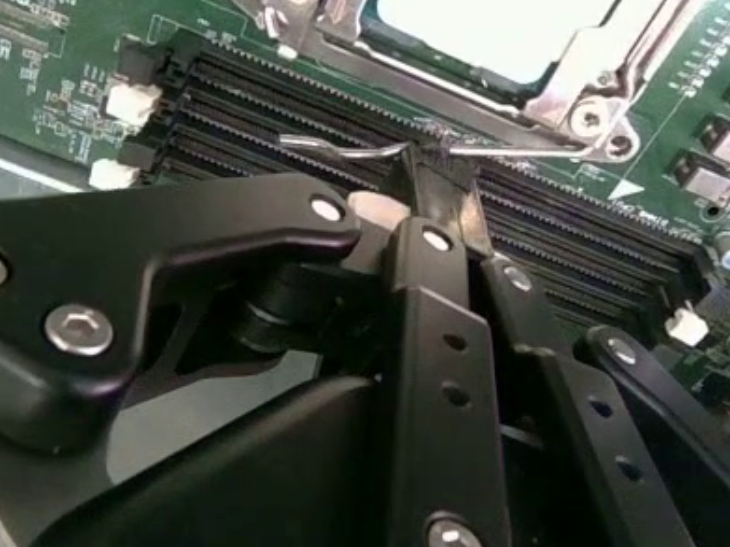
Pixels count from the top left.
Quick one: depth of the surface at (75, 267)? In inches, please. 3.2 in from the camera.
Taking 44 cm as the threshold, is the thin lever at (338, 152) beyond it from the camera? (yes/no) no
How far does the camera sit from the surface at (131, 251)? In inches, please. It's about 3.4 in away.
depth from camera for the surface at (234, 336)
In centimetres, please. Looks like 11.2 cm.
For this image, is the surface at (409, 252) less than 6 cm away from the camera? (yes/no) no
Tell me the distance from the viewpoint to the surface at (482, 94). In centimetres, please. Roughly 16.2 cm from the viewpoint.
